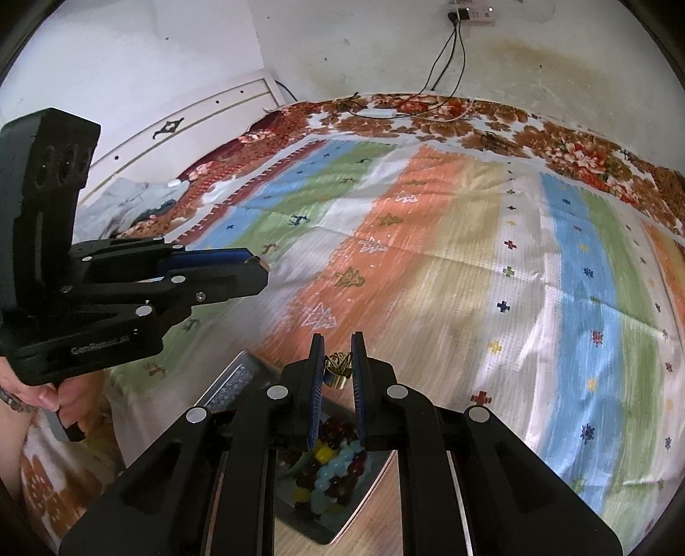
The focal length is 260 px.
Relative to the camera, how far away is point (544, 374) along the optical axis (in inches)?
7.59

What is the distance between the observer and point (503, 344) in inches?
8.94

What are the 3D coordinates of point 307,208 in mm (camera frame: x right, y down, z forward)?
(-60, -129, 455)

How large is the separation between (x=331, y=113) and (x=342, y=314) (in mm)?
912

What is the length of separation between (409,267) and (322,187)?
0.914ft

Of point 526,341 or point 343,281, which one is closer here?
point 526,341

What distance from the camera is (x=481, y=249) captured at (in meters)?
0.32

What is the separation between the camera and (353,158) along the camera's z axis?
0.59 meters

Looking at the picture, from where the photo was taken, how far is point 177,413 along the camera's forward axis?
0.21 metres

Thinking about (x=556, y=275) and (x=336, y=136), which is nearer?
(x=556, y=275)

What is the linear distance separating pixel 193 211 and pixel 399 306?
54.3 cm

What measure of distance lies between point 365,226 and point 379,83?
851 millimetres

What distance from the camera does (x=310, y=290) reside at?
0.32m

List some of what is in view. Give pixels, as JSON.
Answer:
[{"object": "gold ring", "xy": [338, 371]}]

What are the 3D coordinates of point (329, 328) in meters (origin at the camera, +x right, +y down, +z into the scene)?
(-0.013, 0.051, 0.279)

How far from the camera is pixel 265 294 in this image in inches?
12.63

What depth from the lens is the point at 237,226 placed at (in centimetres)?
45.6

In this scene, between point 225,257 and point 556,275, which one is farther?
point 556,275
